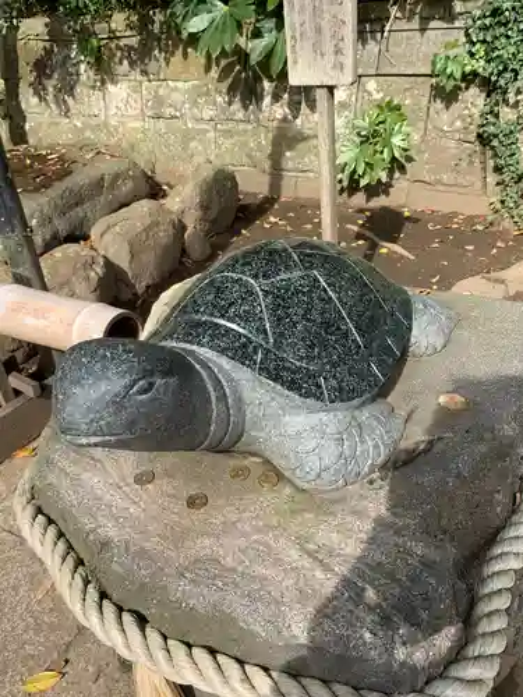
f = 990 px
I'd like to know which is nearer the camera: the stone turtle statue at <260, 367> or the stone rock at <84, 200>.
The closer one is the stone turtle statue.
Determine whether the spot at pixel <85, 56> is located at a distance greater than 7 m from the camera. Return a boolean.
false
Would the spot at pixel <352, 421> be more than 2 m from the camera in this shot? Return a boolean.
false
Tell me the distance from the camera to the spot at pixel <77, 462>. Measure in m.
The camera is 1.17 m from the spot at pixel <77, 462>.
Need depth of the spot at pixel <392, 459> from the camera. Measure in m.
About 1.11 m from the camera.
